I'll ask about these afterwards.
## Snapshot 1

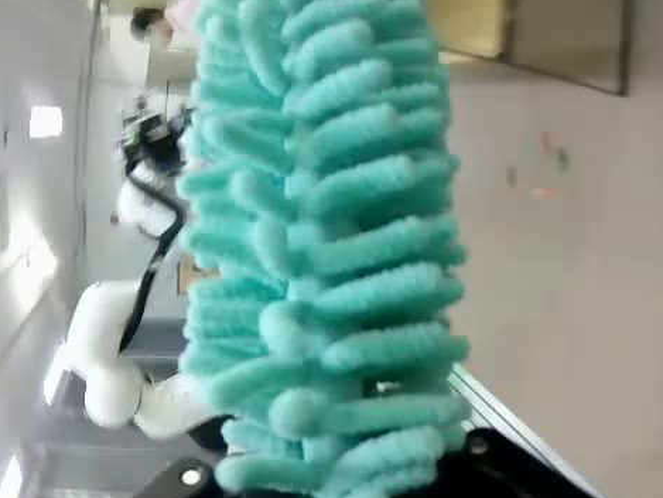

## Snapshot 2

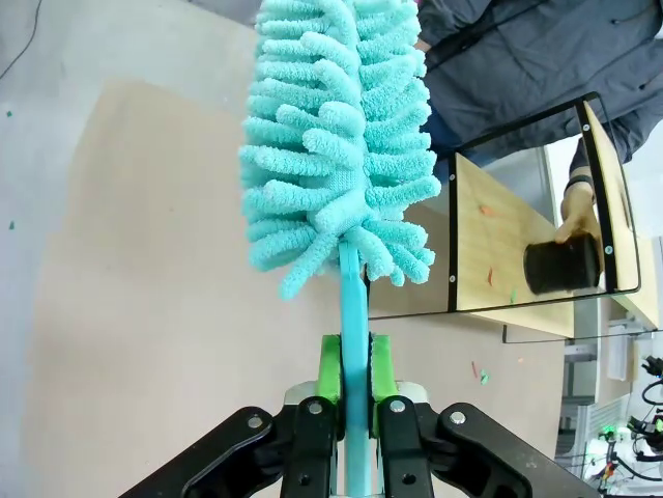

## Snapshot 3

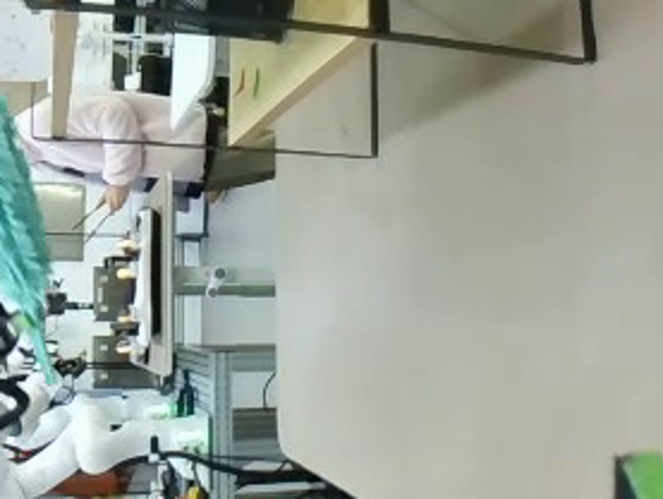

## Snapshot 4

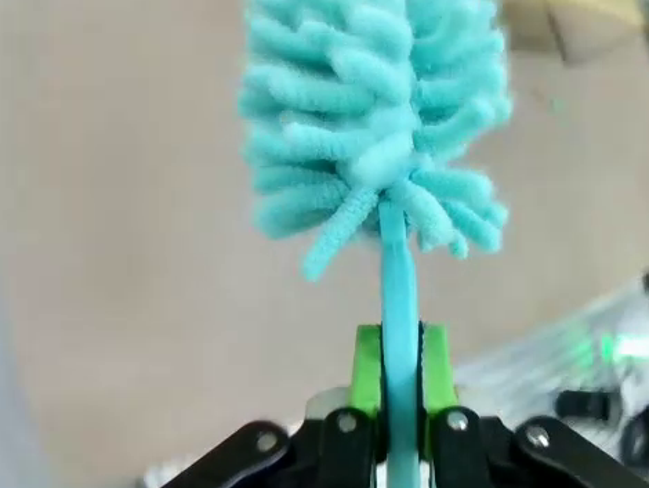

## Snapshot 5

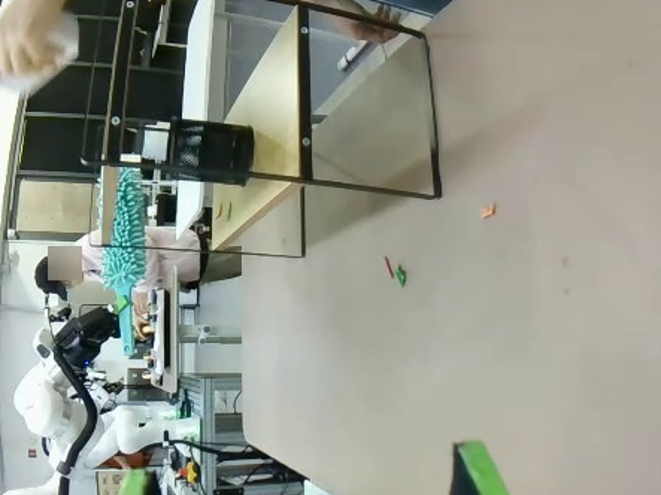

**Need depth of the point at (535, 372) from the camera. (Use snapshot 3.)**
roughly 0.61 meters

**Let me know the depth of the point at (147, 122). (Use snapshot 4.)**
roughly 0.43 meters

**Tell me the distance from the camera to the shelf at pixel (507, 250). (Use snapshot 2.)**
roughly 0.48 meters

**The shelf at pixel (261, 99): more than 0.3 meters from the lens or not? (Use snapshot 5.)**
yep

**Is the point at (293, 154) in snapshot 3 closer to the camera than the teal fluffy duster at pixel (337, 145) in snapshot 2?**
nope

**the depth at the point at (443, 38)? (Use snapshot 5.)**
roughly 0.57 meters

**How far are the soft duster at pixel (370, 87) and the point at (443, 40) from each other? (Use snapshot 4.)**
roughly 0.03 meters

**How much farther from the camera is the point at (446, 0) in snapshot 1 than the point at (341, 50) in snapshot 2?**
0.32 meters

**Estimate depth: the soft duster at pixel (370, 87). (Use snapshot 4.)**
roughly 0.11 meters

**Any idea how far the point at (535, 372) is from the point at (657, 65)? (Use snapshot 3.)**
roughly 0.24 meters

